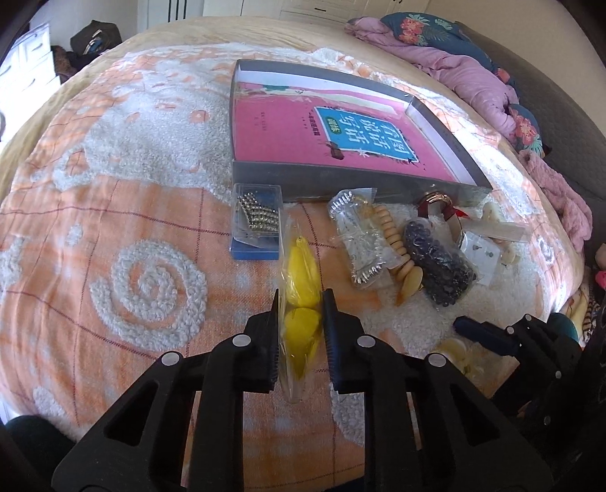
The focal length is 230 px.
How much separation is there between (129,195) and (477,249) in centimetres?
28.3

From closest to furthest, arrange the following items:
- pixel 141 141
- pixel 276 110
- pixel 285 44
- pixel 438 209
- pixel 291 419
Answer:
pixel 291 419
pixel 141 141
pixel 438 209
pixel 276 110
pixel 285 44

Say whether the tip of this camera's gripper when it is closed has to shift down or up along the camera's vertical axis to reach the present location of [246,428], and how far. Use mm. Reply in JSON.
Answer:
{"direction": "down", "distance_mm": 63}

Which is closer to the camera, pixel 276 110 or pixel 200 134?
pixel 200 134

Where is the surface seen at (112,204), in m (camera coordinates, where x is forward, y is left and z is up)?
(0.125, 0.137, 0.026)

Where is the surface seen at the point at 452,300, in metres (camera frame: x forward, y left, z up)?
(0.146, -0.112, -0.044)

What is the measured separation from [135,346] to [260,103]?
263mm

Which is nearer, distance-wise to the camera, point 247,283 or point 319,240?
point 247,283

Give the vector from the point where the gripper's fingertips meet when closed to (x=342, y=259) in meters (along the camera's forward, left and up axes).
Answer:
(0.024, -0.027, 0.023)

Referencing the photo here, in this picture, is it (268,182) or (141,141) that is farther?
(141,141)

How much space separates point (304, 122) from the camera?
230 mm

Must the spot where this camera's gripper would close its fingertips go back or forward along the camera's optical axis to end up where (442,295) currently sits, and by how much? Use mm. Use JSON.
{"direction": "forward", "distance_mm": 19}

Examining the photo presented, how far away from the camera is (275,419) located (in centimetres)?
9.6

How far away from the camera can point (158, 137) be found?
176 millimetres

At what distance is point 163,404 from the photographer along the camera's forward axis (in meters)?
0.043

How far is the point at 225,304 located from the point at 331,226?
9.1 cm

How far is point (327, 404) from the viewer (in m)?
0.105

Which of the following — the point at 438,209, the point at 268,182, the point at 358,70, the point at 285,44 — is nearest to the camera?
the point at 268,182

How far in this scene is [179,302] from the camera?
0.367 feet

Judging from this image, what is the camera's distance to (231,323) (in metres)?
0.115

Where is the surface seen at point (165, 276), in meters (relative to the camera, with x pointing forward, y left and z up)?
(0.115, 0.078, -0.020)

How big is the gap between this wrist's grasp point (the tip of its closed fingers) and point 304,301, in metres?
0.032

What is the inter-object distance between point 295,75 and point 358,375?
1.139 ft

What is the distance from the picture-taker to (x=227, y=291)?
124 millimetres

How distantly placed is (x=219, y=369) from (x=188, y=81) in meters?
0.350

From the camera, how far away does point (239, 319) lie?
117 millimetres

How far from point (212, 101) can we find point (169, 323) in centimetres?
24.2
